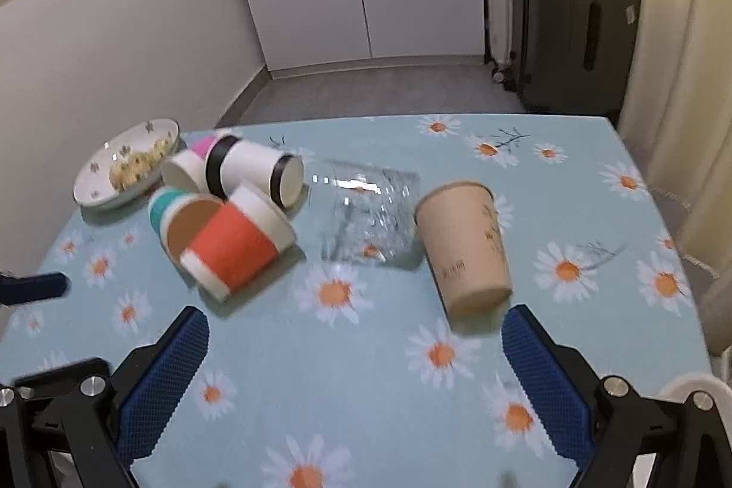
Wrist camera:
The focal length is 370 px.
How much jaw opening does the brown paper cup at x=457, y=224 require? about 6 cm
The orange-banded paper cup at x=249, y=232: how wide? about 6 cm
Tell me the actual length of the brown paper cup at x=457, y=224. about 10 cm
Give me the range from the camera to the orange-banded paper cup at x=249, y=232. about 30 cm
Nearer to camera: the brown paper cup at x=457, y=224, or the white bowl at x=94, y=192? the brown paper cup
